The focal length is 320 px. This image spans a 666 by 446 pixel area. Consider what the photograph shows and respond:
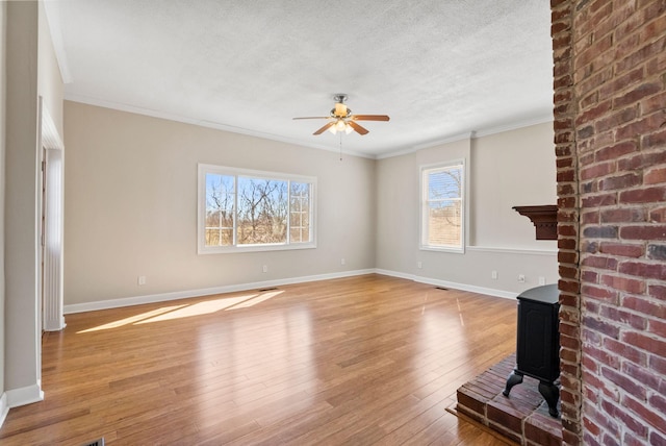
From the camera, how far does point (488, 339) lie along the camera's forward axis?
10.8 ft

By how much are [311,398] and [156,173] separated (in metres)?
4.02

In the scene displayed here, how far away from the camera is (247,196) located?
18.5ft

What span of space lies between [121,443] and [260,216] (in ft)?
14.1

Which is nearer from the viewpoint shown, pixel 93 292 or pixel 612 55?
pixel 612 55

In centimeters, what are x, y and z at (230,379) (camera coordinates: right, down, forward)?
(-79, 121, 244)

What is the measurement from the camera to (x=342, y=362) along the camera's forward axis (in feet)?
8.99

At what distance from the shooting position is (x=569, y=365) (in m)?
1.52

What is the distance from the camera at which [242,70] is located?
3312mm

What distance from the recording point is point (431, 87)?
145 inches

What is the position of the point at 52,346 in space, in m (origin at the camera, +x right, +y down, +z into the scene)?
(-2.68, 1.18, 3.02)

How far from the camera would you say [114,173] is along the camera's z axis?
4.37 meters

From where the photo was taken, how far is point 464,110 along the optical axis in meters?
4.48

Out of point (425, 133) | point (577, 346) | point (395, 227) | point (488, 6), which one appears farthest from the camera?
point (395, 227)

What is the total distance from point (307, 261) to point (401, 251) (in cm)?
207

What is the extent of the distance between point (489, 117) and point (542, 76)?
1333 mm

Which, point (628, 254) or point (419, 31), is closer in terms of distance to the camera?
point (628, 254)

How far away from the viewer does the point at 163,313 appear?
414 centimetres

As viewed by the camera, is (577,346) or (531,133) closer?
(577,346)

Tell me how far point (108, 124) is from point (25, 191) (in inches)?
107

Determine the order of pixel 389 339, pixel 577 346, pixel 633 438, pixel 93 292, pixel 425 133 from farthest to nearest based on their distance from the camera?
pixel 425 133
pixel 93 292
pixel 389 339
pixel 577 346
pixel 633 438

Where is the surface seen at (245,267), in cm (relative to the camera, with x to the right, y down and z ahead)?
(-154, 77, 554)

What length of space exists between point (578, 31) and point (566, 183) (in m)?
0.71
